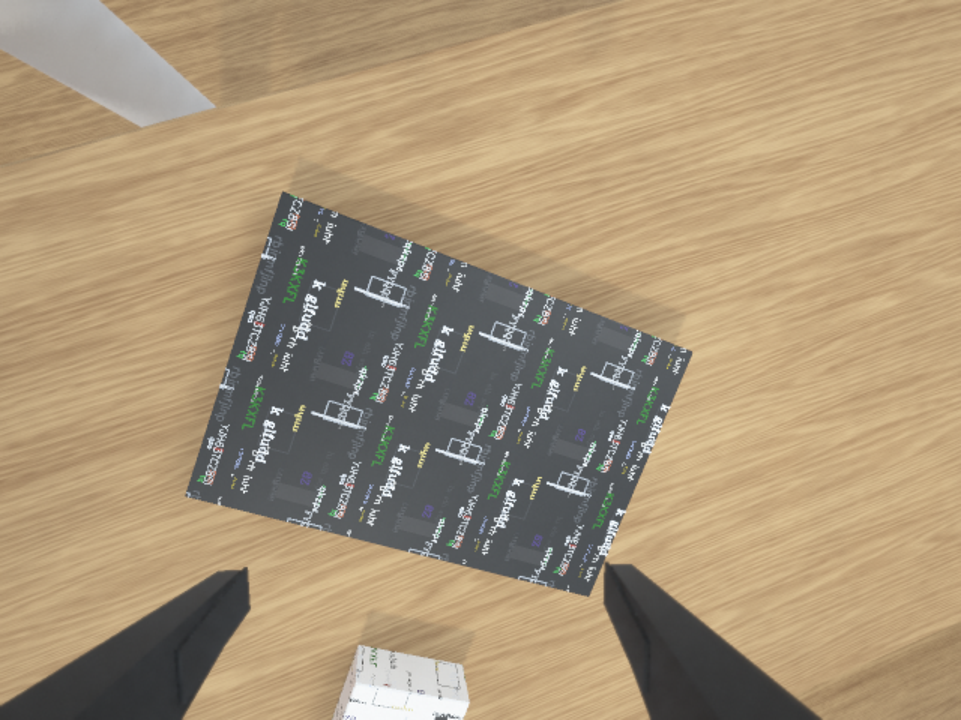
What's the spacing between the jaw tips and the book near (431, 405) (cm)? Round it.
Approximately 17cm.
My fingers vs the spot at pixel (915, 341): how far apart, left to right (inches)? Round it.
13in to the right, roughly.
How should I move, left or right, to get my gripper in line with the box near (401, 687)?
The answer is left.
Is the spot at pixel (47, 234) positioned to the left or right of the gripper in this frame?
Should be left.
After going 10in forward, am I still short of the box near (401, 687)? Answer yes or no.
No
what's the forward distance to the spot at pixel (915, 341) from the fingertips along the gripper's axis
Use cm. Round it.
Close to 25cm.
